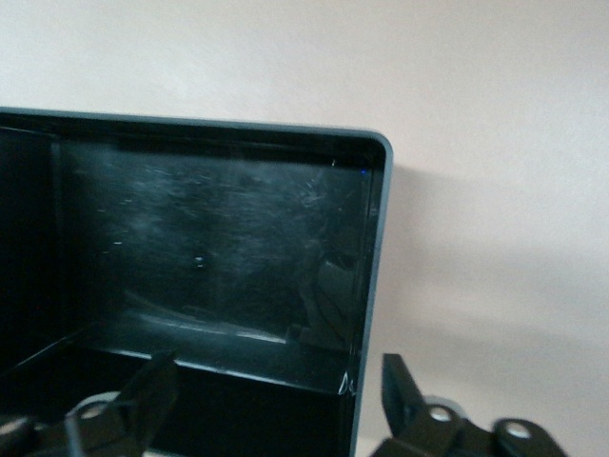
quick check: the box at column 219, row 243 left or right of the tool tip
Left
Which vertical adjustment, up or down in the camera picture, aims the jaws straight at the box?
Up
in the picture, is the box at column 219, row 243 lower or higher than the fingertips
Higher
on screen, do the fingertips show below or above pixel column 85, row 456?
Above
